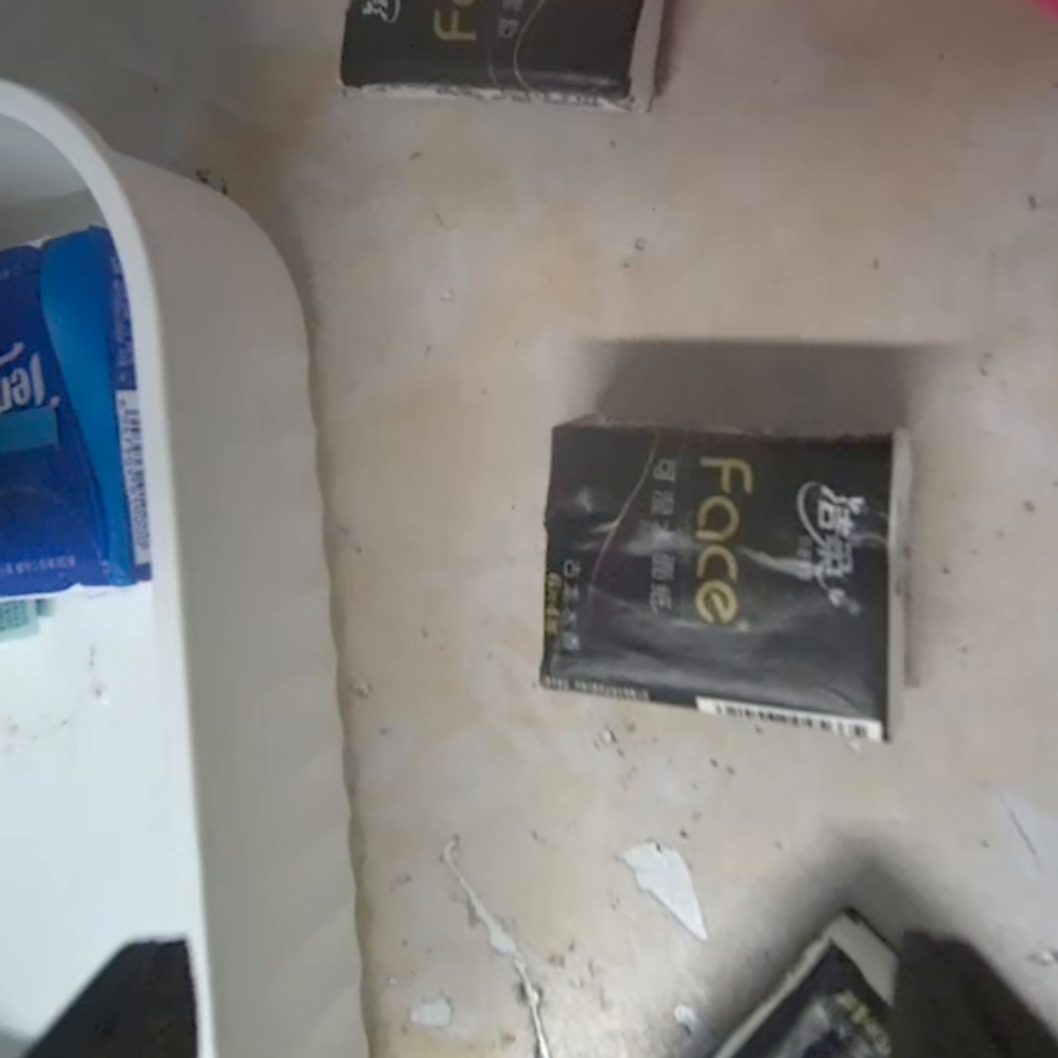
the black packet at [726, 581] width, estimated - 5.9 cm.
